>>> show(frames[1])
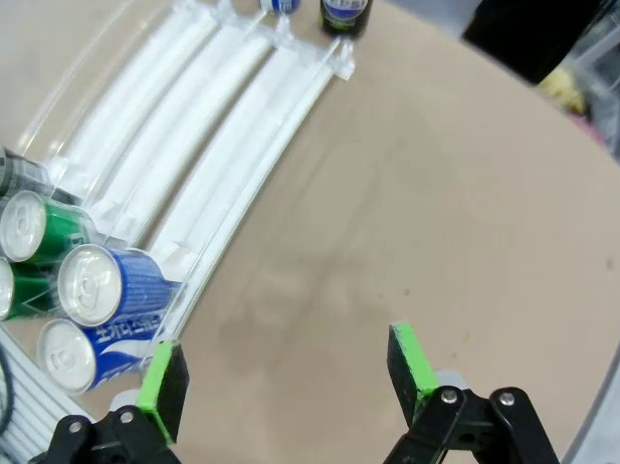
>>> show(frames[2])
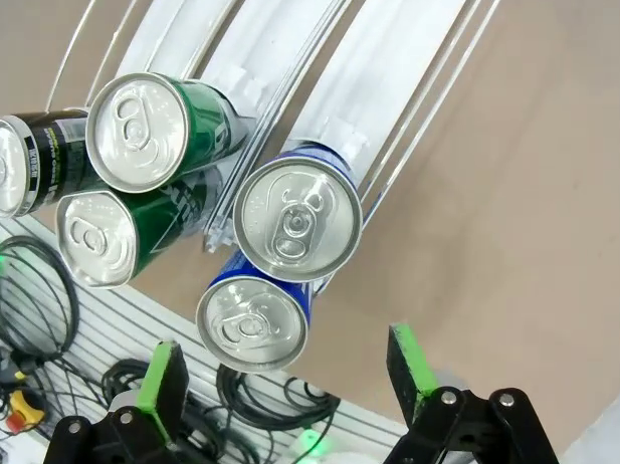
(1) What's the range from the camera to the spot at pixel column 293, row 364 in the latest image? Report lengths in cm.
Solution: about 32.8 cm
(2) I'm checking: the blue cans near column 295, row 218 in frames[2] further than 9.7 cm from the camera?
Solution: yes
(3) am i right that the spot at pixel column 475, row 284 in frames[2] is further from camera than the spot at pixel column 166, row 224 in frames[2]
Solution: yes
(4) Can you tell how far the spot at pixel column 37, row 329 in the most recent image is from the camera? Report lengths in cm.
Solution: about 52.1 cm
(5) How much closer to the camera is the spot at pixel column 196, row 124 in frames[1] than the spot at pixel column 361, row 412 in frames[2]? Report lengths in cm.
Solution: 16.2 cm
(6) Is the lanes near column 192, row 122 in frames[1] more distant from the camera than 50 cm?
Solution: no
